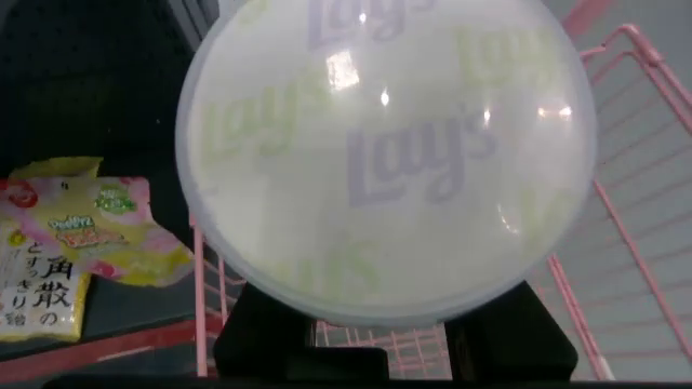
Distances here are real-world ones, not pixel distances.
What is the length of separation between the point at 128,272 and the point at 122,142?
0.736 feet

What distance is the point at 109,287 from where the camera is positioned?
500mm

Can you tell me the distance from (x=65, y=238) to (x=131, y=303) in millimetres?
143

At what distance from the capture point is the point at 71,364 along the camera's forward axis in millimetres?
489

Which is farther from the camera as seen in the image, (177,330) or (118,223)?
(177,330)

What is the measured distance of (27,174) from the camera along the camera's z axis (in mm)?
558

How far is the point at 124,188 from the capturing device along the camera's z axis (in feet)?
1.164

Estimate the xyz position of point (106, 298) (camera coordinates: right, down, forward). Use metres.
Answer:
(-0.330, 0.145, 0.494)

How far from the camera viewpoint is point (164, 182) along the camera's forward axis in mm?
565

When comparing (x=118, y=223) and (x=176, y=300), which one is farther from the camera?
(x=176, y=300)

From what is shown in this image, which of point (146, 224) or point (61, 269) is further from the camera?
point (61, 269)

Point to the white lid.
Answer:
(385, 157)

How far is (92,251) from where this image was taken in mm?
417

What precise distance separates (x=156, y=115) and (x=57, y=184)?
0.651ft

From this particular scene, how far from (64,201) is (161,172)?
213 millimetres

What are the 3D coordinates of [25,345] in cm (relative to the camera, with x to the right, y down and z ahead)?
(-41.9, 19.9, 46.9)

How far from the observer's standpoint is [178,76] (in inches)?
18.54

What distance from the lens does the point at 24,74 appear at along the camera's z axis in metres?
0.434
